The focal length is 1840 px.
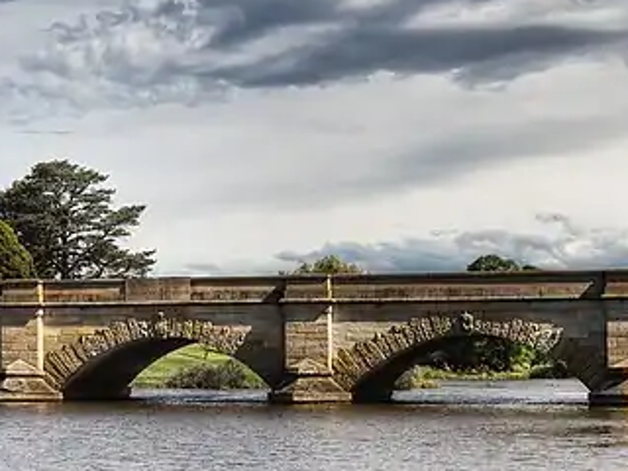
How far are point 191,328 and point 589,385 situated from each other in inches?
372

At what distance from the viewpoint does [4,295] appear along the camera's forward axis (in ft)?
150

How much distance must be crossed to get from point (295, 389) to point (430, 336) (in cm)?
344

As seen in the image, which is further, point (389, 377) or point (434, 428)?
point (389, 377)

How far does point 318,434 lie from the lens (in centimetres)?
3134

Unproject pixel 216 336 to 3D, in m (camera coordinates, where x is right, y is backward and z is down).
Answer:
(-2.36, -44.67, 2.46)

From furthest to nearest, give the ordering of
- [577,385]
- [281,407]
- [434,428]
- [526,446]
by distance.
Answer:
[577,385] → [281,407] → [434,428] → [526,446]

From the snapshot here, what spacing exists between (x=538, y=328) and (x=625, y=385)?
2.29m

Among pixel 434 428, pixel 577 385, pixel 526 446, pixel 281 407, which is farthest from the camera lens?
pixel 577 385

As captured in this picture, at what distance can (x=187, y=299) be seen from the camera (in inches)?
1755

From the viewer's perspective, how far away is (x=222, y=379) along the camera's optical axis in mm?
63229

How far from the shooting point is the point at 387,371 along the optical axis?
46.1 metres

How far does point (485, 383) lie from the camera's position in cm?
6900

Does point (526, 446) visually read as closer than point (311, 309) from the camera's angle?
Yes

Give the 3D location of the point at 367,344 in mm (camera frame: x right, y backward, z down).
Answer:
(1249, -43415, 2554)

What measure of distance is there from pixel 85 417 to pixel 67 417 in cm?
37

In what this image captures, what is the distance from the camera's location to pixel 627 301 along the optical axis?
4202 cm

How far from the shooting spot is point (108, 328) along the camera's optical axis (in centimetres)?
4517

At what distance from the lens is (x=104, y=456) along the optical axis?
26.6 m

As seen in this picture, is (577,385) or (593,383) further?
(577,385)

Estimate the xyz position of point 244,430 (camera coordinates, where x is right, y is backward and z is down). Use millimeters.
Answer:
(-1247, -32928, 3498)

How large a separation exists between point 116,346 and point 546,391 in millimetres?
17907

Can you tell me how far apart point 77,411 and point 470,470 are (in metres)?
18.4
